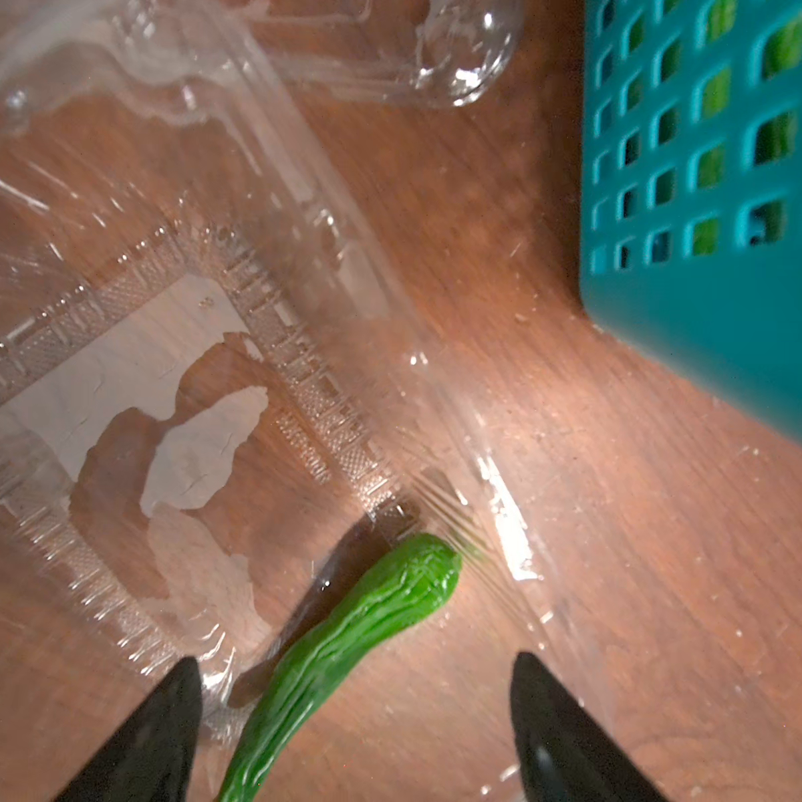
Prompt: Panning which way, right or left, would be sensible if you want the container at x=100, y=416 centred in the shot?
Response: left

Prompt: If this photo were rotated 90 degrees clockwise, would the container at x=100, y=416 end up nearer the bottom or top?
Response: top

